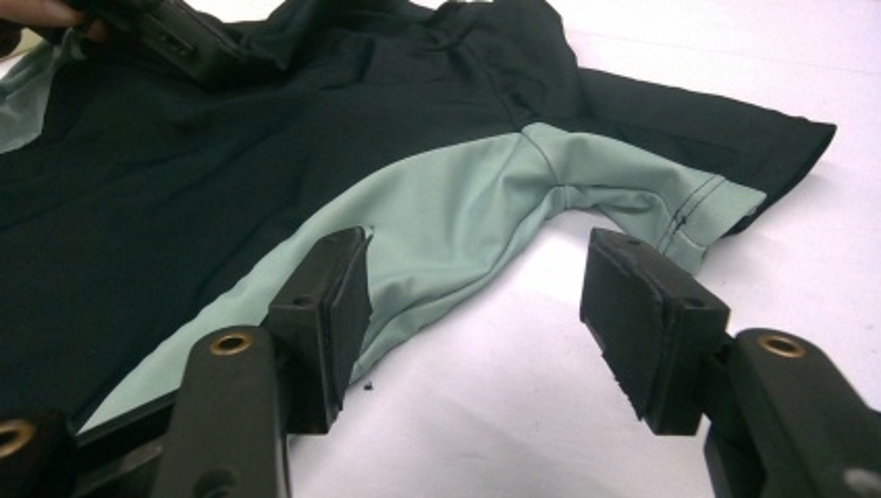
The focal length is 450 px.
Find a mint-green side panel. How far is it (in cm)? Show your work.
Pixel: (458, 223)
Opposite edges: (376, 170), (427, 324)
Span in the image = √((427 − 376)² + (324 − 170)²) = 162 px
Physical span ≈ 5.9 cm
Depth = focal length × physical span / span in the image = 450 × 5.9 / 162 = 16.4 cm
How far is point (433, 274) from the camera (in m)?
0.16
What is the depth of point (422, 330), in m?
0.16
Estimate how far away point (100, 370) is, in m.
0.15
